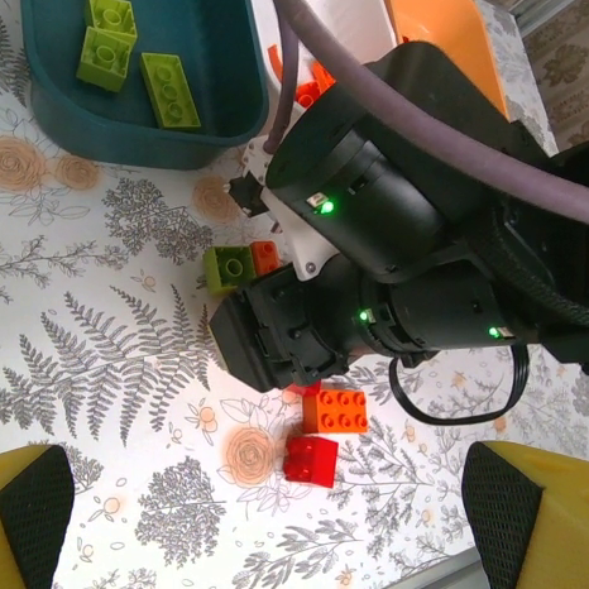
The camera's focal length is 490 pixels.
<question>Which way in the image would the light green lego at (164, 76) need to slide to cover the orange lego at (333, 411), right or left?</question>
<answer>right</answer>
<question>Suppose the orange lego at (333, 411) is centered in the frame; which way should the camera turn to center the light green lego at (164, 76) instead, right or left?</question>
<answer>left</answer>
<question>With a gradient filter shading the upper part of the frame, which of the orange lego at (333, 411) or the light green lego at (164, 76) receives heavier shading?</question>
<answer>the light green lego</answer>
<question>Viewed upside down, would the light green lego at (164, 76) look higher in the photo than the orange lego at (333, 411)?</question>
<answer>no</answer>
